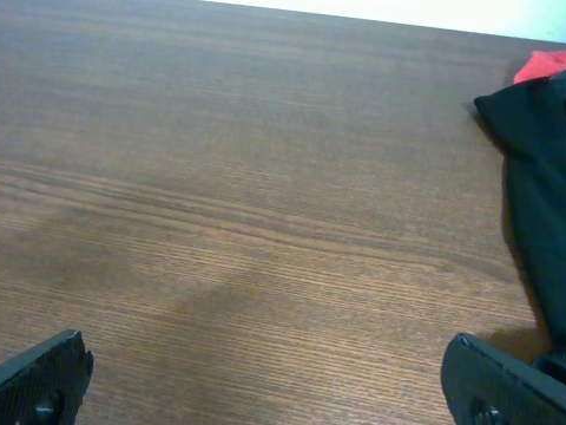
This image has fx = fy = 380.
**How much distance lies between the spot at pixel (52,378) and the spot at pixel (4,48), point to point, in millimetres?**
My estimate is 499 millimetres.

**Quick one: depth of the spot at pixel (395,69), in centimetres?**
46.1 centimetres.

